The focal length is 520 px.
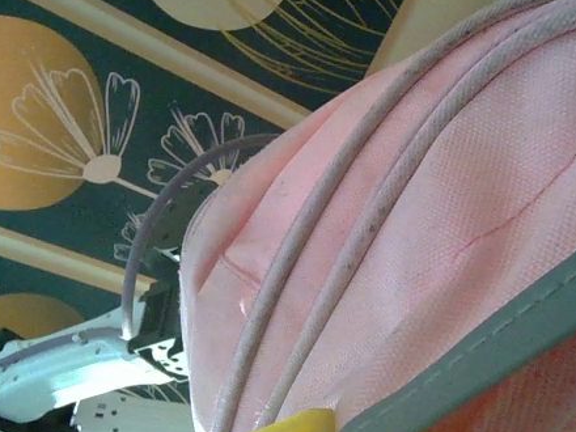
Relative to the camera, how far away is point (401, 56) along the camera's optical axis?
818 millimetres

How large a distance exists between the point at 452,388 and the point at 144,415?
1.728ft

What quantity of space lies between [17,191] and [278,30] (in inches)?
17.19

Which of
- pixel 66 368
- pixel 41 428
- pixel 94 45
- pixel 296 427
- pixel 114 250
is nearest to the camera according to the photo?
pixel 296 427

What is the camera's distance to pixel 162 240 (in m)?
0.335

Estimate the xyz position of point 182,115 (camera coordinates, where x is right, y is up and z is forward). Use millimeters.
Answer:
(-153, 146, 776)

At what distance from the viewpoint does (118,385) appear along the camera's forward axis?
42.6 cm

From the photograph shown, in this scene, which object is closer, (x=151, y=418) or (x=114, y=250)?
(x=151, y=418)

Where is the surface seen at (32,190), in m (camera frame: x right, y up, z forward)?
(-0.361, 0.035, 0.757)

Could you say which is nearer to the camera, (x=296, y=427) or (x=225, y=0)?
(x=296, y=427)

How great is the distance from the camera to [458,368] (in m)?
0.066

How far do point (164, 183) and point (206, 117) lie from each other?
11.9cm

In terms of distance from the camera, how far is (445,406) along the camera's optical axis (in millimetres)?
65

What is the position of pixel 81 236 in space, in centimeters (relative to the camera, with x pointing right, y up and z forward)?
(-30.8, -3.1, 79.5)

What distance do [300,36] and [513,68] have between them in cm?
70.7

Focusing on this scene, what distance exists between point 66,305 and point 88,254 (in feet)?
0.305

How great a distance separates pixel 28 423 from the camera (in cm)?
47.9

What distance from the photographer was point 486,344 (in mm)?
65

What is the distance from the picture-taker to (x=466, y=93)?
11.9 centimetres

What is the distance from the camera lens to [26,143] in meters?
0.737

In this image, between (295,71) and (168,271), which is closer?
(168,271)

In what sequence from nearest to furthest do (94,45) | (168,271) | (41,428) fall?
(168,271) → (41,428) → (94,45)

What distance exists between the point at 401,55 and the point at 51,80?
50.9cm
